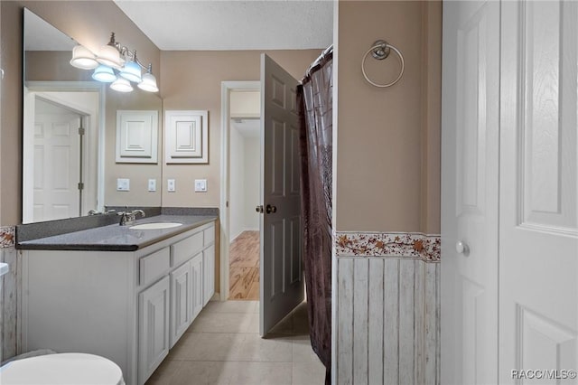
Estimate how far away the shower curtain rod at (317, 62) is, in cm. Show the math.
Opposite edges: (301, 81), (333, 51)
Actual size ≈ 26.1 cm
Size in pixels = √((333 - 301)² + (81 - 51)²) = 44 px
Focal length ≈ 280 px
Depth = focal length × actual size / size in pixels = 280 × 26.1 / 44 = 166.1 cm
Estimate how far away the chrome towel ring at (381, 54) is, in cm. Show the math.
Opposite edges: (382, 39), (382, 88)
Actual size ≈ 19.9 cm
Size in pixels = 88 - 39 = 49 px
Depth = focal length × actual size / size in pixels = 280 × 19.9 / 49 = 113.7 cm
